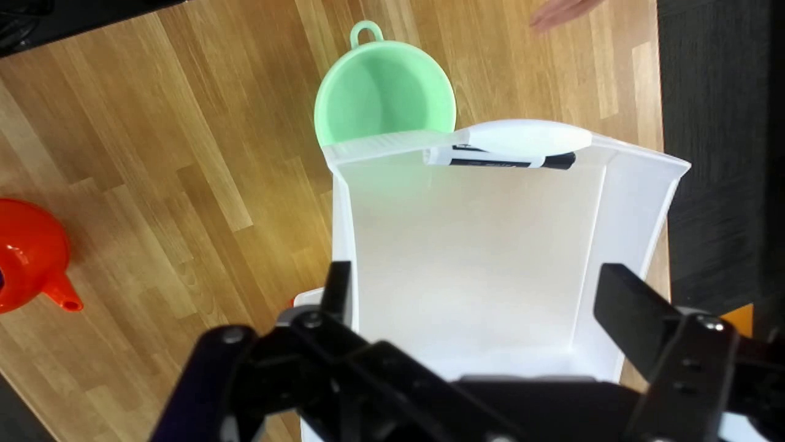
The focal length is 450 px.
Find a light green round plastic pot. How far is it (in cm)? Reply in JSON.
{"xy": [385, 94], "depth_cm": 52.6}
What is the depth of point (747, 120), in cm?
160.1
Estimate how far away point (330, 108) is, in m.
0.51
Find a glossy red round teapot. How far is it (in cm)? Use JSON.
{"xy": [34, 240], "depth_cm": 45.6}
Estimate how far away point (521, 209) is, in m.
0.37
